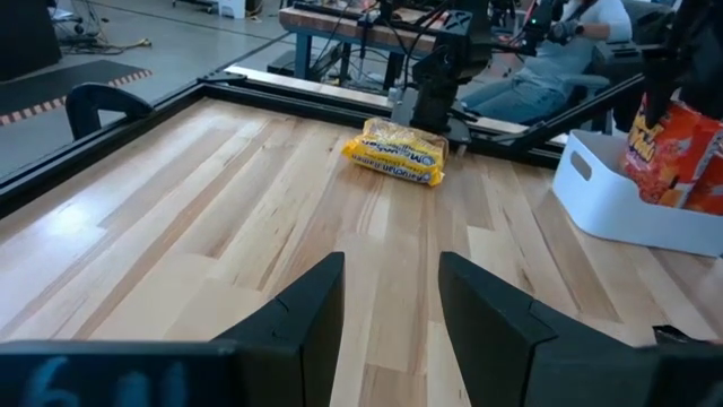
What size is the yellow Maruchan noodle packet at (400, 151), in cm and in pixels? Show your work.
Real size ~ 11.6 cm
Edge pixels: (355, 138), (443, 163)
Size in the image = sqrt((443 - 355)**2 + (163 - 138)**2) = 91 px
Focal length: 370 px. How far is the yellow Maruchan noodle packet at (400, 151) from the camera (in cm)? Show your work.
Distance = focal length * real size / size in the image = 370 * 11.6 / 91 = 47.2 cm
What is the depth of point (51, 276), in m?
0.267
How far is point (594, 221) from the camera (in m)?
0.423
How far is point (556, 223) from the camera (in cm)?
44.3
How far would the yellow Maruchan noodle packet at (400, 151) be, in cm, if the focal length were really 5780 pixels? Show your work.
Distance = focal length * real size / size in the image = 5780 * 11.6 / 91 = 736.8 cm
